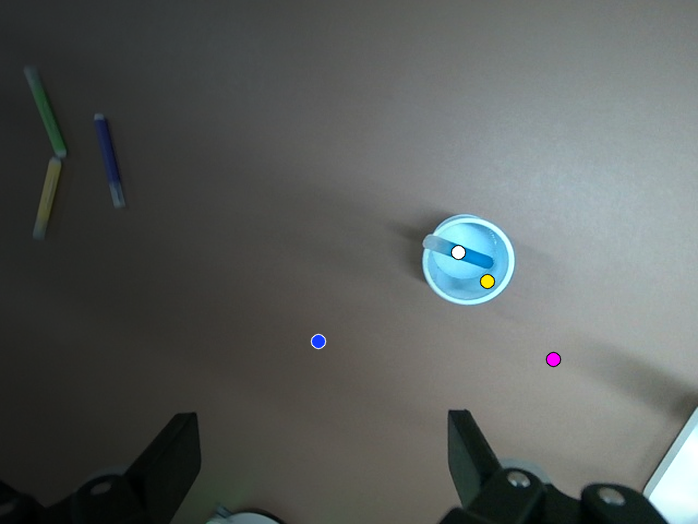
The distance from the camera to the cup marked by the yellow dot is 46.5 centimetres.
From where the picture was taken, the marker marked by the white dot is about 45.1 centimetres away.
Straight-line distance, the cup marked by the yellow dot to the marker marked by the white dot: 5.1 centimetres.
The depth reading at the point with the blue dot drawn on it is 58.8 centimetres.
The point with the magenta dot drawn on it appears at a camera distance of 51.7 centimetres.
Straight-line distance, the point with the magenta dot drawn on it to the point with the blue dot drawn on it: 30.4 centimetres.
